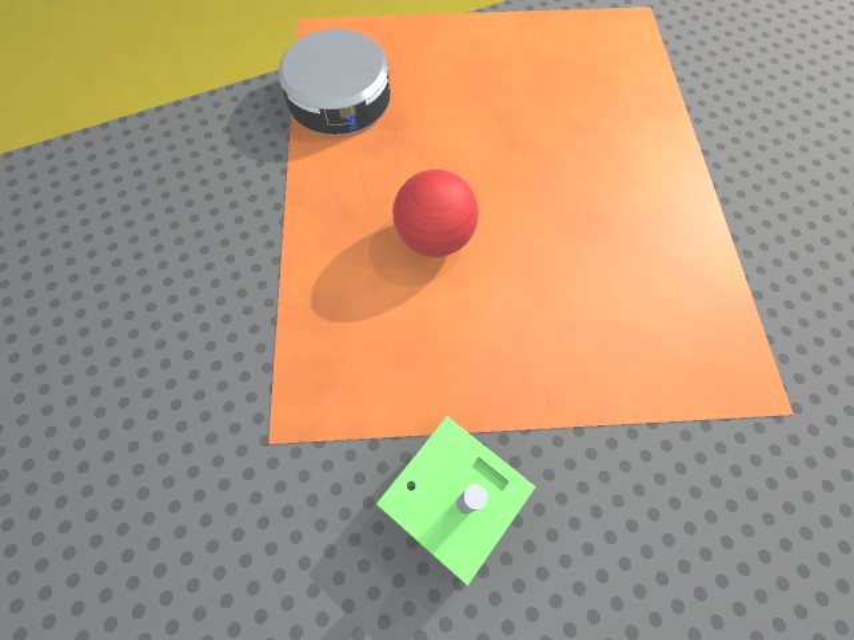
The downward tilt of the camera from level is 67°.
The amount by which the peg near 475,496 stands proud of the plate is 53 millimetres.
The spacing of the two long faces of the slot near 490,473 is 7 millimetres.
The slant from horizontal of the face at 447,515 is 0°.
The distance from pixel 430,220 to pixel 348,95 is 136 millimetres.
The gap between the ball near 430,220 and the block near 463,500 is 108 millimetres.
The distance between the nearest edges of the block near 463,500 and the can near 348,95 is 241 millimetres.
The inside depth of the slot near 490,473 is 4 millimetres.
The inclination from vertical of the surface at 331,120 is 0°.
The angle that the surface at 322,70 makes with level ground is 0°.
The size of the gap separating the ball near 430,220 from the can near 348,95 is 85 millimetres.
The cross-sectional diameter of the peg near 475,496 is 10 millimetres.
